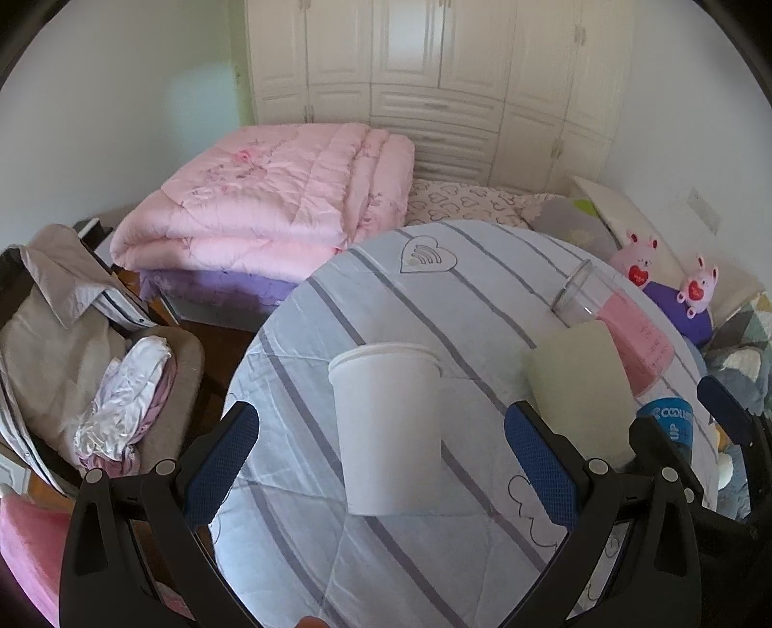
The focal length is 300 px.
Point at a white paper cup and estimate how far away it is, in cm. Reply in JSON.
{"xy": [391, 429], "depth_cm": 14.3}
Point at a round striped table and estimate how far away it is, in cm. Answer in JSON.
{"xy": [459, 300], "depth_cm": 27.4}
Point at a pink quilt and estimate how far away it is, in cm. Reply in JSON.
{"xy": [270, 198], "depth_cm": 69.9}
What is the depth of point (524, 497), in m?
0.162
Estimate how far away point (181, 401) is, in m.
0.476
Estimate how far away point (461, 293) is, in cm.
27.9
